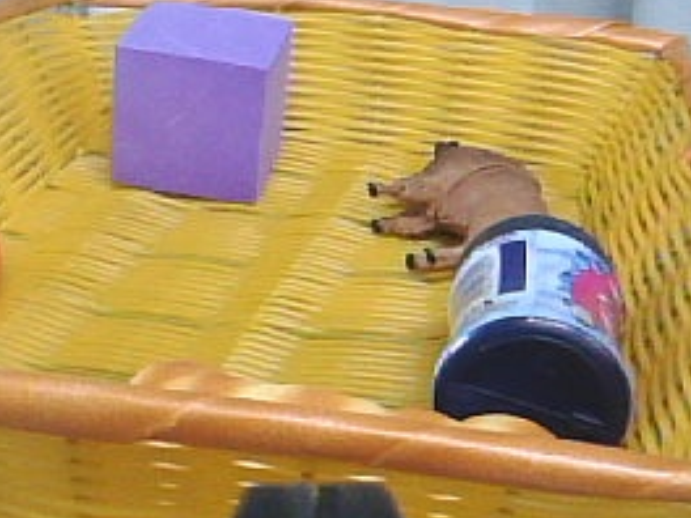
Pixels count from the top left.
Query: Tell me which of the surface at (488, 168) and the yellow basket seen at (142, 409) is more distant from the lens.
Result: the surface at (488, 168)
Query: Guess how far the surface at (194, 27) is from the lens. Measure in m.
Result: roughly 0.507 m
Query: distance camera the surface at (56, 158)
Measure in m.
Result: roughly 0.522 m
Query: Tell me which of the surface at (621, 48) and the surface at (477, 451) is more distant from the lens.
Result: the surface at (621, 48)
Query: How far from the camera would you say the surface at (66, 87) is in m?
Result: roughly 0.548 m
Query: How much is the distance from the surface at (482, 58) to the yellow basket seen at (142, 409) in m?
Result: roughly 0.382 m
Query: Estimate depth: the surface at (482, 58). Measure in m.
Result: roughly 0.571 m
